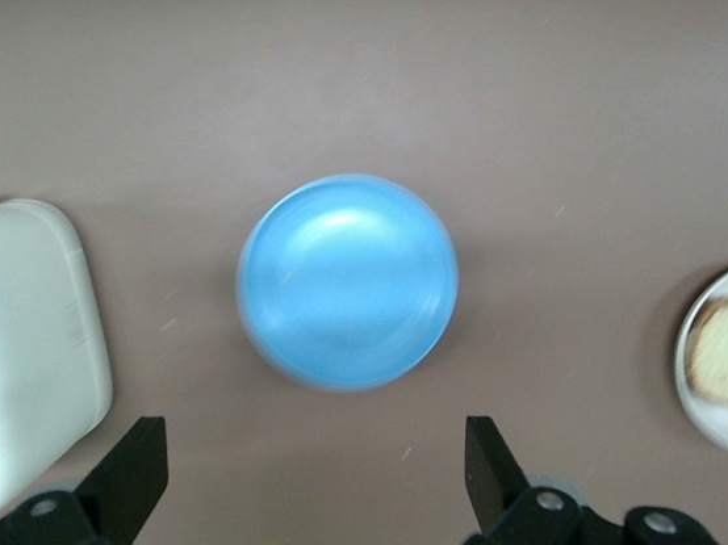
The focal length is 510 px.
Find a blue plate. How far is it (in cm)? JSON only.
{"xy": [348, 281], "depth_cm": 48.6}
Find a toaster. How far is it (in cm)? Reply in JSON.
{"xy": [7, 353], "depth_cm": 35.9}
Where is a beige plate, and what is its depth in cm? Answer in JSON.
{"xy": [723, 422], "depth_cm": 49.8}
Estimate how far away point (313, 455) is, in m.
0.513
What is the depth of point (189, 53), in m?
0.467
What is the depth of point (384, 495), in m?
0.519
